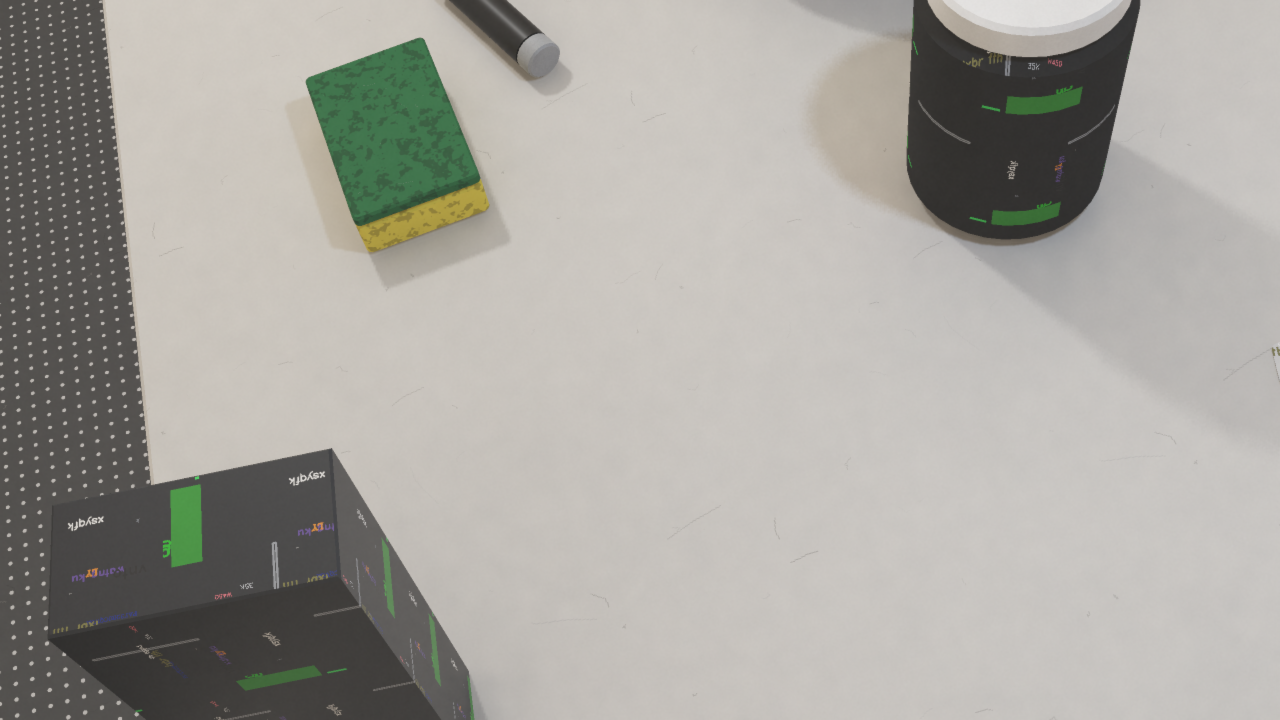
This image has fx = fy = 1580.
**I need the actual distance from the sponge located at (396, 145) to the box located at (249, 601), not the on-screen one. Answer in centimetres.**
31.3 cm

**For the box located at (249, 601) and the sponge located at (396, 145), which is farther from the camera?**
the sponge

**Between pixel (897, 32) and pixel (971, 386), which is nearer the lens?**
pixel (971, 386)

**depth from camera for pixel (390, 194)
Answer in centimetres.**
67.0 cm

